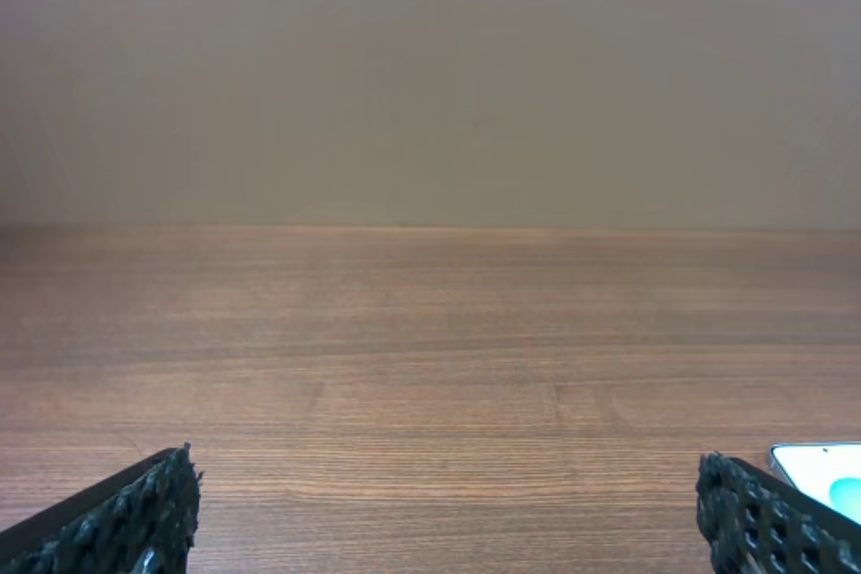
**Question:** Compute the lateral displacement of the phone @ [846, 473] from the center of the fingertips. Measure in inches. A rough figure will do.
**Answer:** 9 inches to the right.

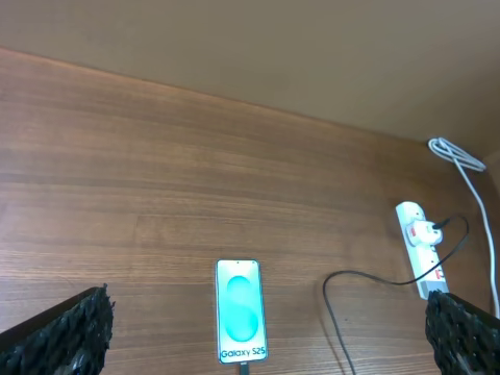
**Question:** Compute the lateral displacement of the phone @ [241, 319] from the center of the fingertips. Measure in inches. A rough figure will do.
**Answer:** 2 inches to the left.

